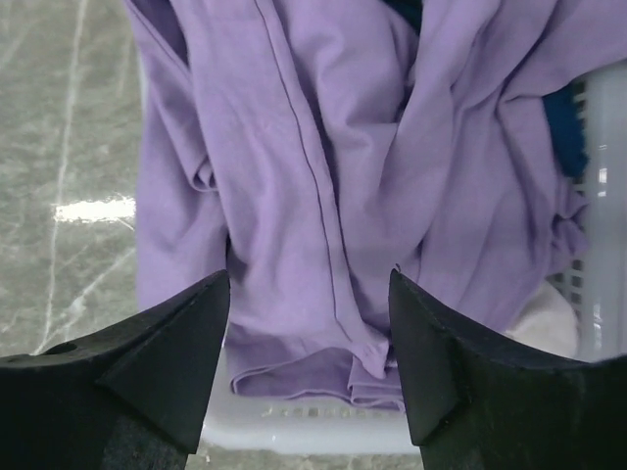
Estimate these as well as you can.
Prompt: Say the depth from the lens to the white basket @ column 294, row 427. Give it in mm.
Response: 240

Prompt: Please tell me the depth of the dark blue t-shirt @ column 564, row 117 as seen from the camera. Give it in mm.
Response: 213

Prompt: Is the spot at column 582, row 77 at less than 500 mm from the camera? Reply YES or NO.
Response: YES.

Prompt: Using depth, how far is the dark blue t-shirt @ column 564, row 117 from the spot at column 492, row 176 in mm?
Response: 55

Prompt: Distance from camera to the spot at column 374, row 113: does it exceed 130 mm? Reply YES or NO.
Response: YES.

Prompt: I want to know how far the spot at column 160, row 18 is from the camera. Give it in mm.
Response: 192

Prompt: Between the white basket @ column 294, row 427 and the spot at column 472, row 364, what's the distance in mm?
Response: 203

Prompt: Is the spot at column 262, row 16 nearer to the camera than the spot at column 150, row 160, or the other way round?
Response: spot at column 262, row 16

